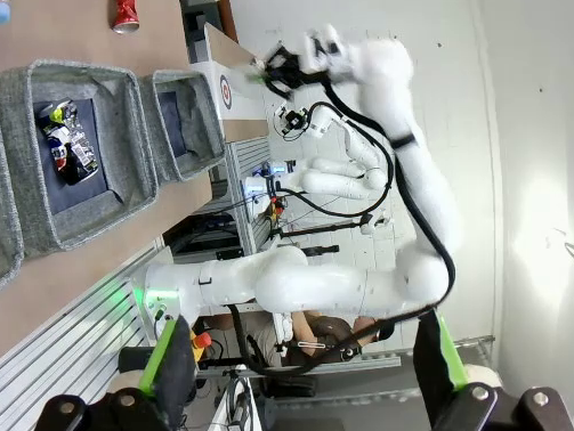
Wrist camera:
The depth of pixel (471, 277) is 12.1ft.
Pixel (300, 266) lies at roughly 3.0ft from the camera.
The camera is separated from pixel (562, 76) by 6.7ft.
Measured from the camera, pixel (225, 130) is 6.4ft away.
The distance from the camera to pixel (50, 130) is 1.6ft.
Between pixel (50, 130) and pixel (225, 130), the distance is 4.9ft.
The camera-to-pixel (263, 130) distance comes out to 9.3ft.
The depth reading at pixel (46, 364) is 2.0ft.
